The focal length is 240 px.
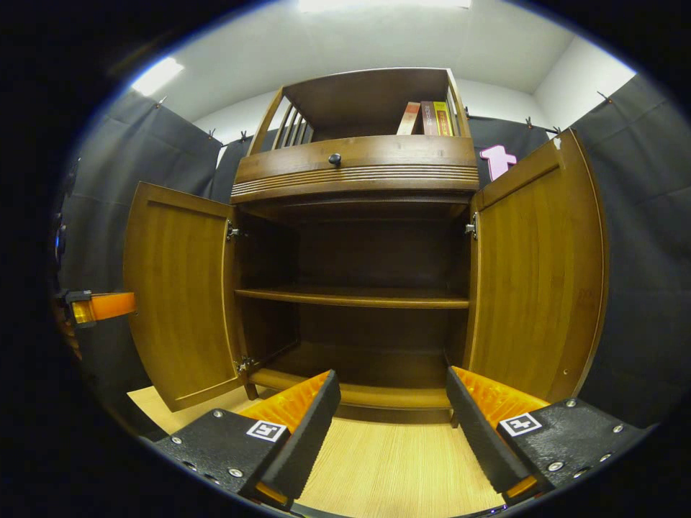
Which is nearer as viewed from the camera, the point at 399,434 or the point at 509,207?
the point at 509,207

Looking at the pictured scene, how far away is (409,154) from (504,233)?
10.56 inches

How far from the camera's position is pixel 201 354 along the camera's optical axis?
40.6cm

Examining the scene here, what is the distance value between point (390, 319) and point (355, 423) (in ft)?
1.446

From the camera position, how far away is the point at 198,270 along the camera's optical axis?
0.434 m

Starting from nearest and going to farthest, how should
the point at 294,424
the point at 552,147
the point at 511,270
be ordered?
the point at 294,424
the point at 552,147
the point at 511,270

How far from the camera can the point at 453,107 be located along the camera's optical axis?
1.789ft

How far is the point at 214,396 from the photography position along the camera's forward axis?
0.398m

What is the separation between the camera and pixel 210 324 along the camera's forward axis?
451mm

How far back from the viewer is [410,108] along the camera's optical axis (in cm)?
58.5

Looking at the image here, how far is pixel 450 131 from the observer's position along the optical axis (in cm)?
52.6

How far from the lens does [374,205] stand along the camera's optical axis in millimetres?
510

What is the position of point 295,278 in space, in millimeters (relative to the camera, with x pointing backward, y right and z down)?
(-866, -193, 84)

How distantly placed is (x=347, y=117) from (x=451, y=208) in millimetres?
708

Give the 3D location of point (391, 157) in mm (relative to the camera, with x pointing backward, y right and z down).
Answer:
(-422, 87, -235)

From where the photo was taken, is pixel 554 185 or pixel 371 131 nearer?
pixel 554 185

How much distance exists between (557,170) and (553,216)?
54 millimetres

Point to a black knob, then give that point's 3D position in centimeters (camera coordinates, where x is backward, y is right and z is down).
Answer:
[335, 159], at (-43.1, -2.8, -23.0)
